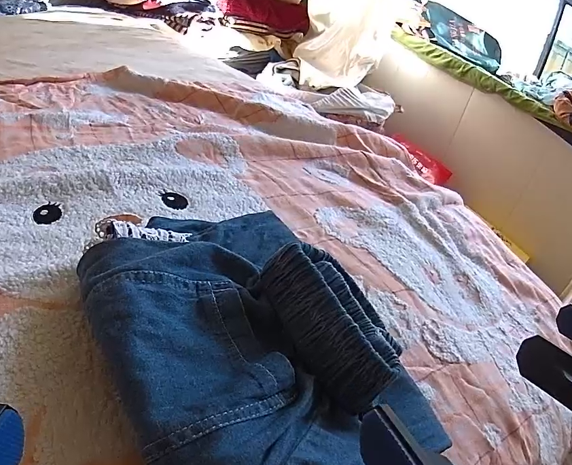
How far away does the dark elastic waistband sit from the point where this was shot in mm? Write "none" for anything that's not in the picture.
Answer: The dark elastic waistband appears at a camera distance of 211 mm.
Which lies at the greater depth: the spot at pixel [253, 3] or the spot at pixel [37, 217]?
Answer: Depth comparison of the spot at pixel [253, 3] and the spot at pixel [37, 217]: the farther is the spot at pixel [253, 3].
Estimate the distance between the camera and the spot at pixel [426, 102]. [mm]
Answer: From where the picture was taken, the spot at pixel [426, 102] is about 1816 mm away.
